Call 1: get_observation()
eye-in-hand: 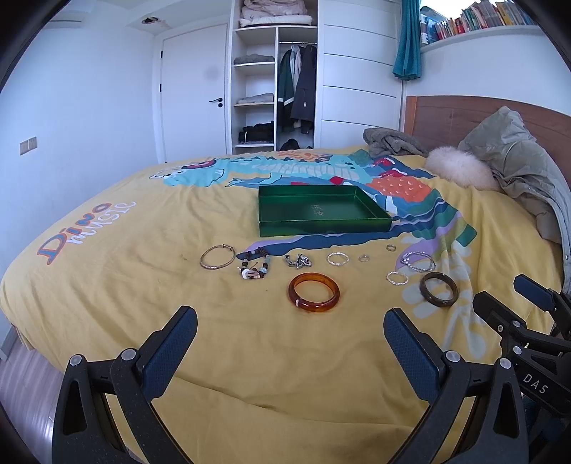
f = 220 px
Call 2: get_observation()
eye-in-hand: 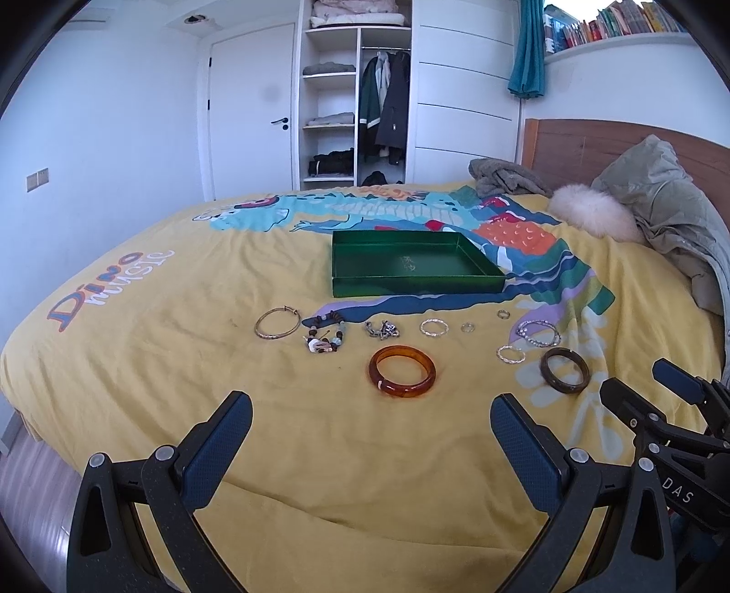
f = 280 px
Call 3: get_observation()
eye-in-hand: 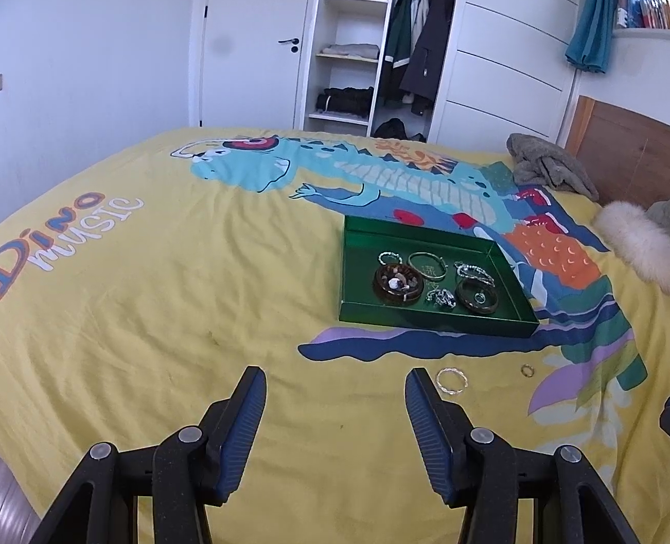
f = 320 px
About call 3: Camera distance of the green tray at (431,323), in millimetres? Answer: Its depth is about 401 mm.
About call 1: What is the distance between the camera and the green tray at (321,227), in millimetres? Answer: Depth: 453 mm.
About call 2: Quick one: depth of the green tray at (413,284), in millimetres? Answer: 443 mm, roughly.
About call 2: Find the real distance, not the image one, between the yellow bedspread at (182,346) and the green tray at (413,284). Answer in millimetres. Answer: About 360 mm.
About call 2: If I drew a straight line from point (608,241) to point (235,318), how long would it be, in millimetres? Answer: It comes to 741 mm.
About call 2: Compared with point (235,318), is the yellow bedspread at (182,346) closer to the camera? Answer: yes
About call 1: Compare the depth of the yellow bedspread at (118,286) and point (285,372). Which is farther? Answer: It's the yellow bedspread at (118,286).
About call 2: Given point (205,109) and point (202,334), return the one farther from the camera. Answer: It's point (205,109).
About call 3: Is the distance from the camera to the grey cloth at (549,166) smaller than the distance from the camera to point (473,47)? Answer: yes
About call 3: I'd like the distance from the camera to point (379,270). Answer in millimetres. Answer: 474 mm or so.
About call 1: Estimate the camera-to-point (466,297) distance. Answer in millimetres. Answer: Looks like 271 mm.
